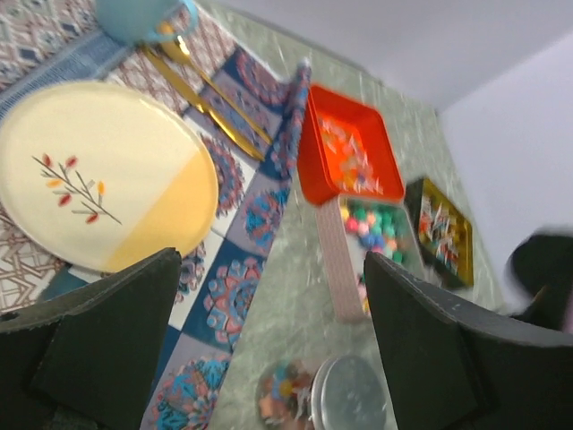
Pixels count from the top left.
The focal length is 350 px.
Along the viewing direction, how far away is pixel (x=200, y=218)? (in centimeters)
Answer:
About 39.0 centimeters from the camera.
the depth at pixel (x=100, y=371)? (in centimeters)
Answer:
Approximately 8.7 centimeters.
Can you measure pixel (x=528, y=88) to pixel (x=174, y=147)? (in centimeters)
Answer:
Close to 87.0 centimeters.
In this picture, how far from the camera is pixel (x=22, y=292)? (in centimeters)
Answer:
I'd estimate 27.8 centimeters.
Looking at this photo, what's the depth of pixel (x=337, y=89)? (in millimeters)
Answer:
Maybe 694 millimeters.
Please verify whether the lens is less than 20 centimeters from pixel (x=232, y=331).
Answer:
No
